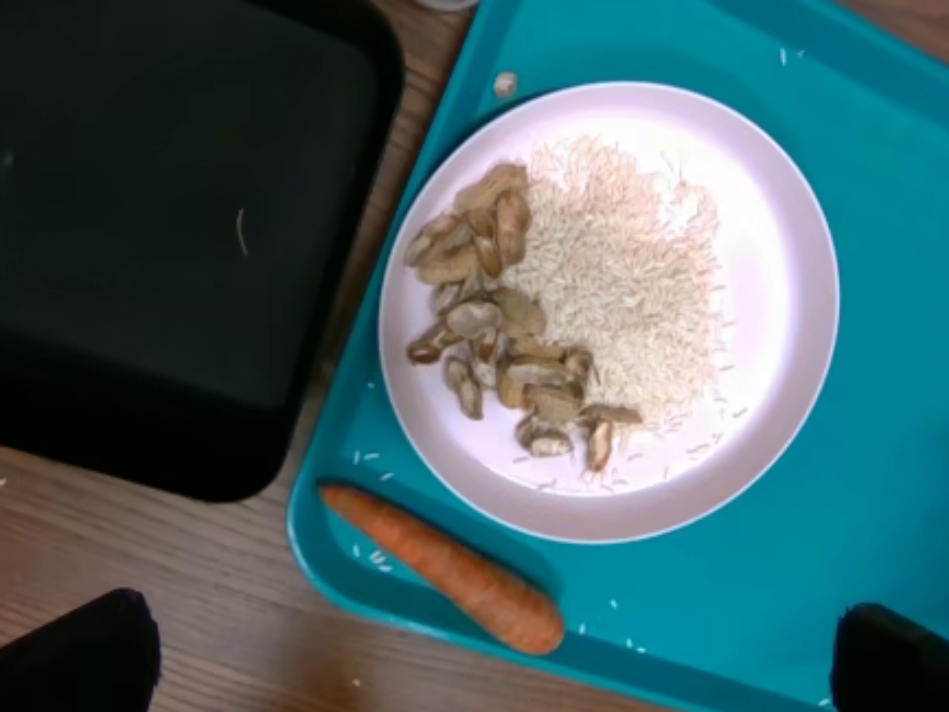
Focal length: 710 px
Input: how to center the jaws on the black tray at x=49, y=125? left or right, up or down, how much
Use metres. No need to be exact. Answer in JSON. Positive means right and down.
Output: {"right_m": -0.16, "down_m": -0.04}
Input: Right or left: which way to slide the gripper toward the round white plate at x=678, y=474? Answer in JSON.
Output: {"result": "right"}
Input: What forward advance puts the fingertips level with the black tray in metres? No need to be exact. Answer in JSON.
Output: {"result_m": 0.20}
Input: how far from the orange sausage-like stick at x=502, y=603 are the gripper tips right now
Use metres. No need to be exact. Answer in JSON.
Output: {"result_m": 0.22}
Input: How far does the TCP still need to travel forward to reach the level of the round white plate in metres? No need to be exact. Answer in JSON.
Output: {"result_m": 0.20}
